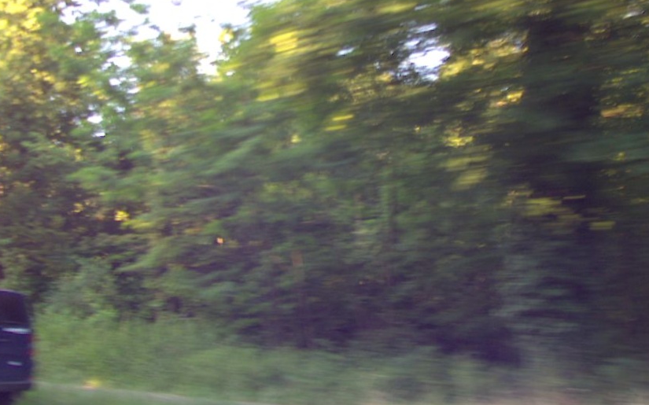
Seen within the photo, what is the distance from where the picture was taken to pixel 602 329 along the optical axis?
44.9ft

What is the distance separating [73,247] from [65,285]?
6.45 metres

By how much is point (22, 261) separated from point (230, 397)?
17177mm

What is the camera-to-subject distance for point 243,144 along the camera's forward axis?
17967mm

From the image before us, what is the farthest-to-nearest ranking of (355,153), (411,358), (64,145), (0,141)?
(0,141) → (64,145) → (355,153) → (411,358)

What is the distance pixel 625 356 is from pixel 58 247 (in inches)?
690

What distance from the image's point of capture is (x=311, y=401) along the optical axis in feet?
44.5

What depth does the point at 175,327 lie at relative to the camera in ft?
68.5

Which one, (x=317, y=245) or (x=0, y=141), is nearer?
(x=317, y=245)

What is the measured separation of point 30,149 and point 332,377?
15.7 m

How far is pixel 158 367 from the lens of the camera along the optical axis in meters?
16.5

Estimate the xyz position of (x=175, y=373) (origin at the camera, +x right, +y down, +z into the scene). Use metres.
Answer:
(-3.19, 3.54, 16.26)

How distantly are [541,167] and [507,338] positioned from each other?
9.28m

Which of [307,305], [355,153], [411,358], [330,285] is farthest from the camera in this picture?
[307,305]

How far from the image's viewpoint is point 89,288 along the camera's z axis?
21.7 meters

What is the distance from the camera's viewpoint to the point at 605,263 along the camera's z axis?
44.1ft

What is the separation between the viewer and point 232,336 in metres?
18.0

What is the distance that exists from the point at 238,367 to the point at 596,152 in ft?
25.4

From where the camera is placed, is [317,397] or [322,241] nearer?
[317,397]

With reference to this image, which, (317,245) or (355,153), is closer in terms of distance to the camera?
(355,153)

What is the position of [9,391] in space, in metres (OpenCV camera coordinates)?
(-4.97, 2.87, 11.75)

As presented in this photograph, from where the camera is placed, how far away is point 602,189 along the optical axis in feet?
38.6

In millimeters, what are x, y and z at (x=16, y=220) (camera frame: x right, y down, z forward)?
(-10627, 581, 26408)
